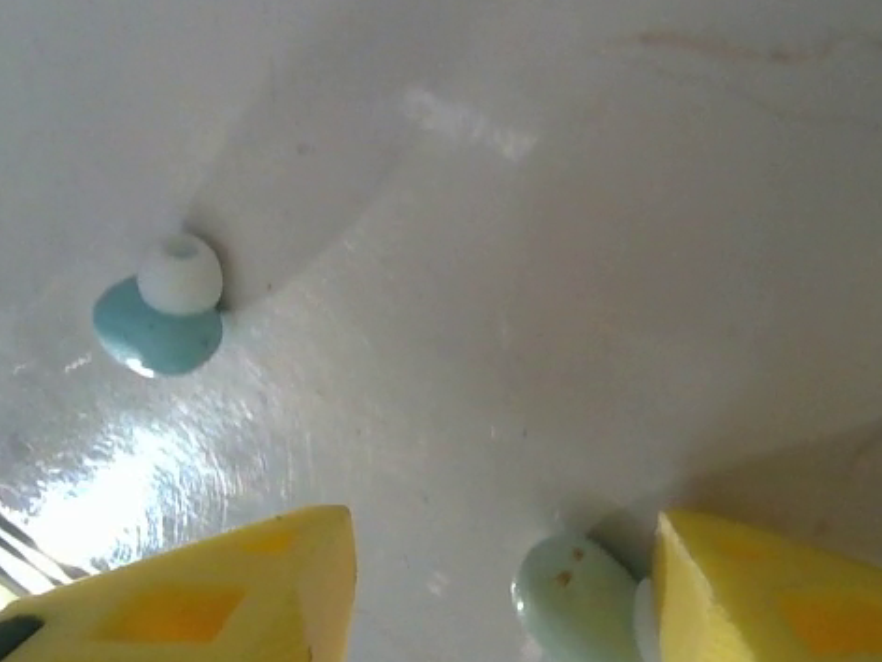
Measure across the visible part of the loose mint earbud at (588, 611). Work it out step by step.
Real size: about 1.5 cm
Edge pixels: (557, 658), (621, 564)
Size in the image = sqrt((621 - 557)^2 + (658 - 564)^2) = 114 px
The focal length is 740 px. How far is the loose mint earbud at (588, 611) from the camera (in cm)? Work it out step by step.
Distance = focal length * real size / size in the image = 740 * 1.5 / 114 = 9.7 cm
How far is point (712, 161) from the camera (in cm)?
7.0
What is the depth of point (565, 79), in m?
0.072
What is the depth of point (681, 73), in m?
0.067
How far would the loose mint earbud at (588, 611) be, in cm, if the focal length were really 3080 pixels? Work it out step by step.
Distance = focal length * real size / size in the image = 3080 * 1.5 / 114 = 40.5 cm
